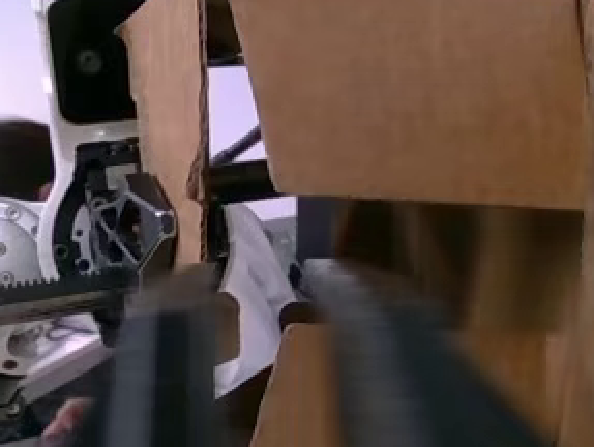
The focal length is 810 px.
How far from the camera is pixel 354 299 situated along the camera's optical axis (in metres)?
0.100

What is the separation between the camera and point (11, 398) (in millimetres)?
343

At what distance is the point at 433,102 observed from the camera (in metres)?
0.112

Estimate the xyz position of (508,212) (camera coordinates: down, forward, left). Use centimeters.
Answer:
(-0.2, 12.6, -3.2)

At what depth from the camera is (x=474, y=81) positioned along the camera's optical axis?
115mm

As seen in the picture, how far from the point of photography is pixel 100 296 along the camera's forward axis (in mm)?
231

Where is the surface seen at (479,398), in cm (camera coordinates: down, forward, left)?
(1.9, 8.8, -1.9)

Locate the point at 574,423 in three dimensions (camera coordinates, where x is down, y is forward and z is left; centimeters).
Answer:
(2.5, 10.2, -3.4)

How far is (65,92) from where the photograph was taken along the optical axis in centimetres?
24.2

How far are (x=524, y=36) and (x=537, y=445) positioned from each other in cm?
6.1

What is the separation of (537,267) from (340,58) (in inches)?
1.88

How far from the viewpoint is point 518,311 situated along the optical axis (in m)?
0.131

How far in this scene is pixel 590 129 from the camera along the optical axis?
0.110 metres

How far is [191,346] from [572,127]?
6.5cm

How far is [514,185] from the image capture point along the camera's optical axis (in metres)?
0.115

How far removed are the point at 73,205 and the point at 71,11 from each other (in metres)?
0.059
